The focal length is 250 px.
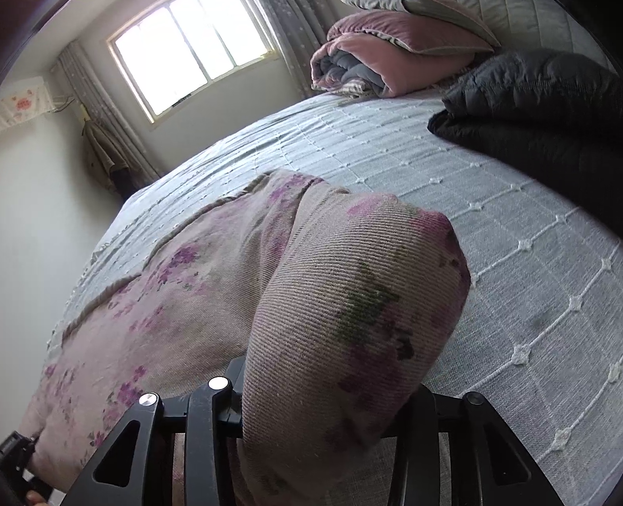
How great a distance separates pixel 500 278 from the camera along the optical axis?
0.516 ft

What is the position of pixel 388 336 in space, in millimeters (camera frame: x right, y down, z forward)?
(20, 22, 59)

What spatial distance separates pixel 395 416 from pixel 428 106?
2.284 ft

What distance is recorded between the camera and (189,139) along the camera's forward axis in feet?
6.239

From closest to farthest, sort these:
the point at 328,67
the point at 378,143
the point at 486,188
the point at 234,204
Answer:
the point at 486,188
the point at 234,204
the point at 378,143
the point at 328,67

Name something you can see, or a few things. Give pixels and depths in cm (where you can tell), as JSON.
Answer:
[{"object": "bedspread", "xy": [509, 241], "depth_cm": 17.5}, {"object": "dark padded jacket", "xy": [541, 114]}, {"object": "bright window", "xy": [191, 47]}]

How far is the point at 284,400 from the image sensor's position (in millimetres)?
58

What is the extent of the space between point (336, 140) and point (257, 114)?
6.091ft

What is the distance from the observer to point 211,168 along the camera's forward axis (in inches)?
29.92

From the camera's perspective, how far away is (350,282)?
65 millimetres

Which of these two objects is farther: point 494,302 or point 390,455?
point 494,302

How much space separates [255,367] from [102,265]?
878mm

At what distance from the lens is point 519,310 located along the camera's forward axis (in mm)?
131

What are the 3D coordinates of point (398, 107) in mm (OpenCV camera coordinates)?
(242, -416, 570)

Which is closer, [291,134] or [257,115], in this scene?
[291,134]

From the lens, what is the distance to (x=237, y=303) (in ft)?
0.608

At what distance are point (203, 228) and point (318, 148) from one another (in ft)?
1.087

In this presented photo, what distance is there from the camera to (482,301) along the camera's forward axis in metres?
0.152
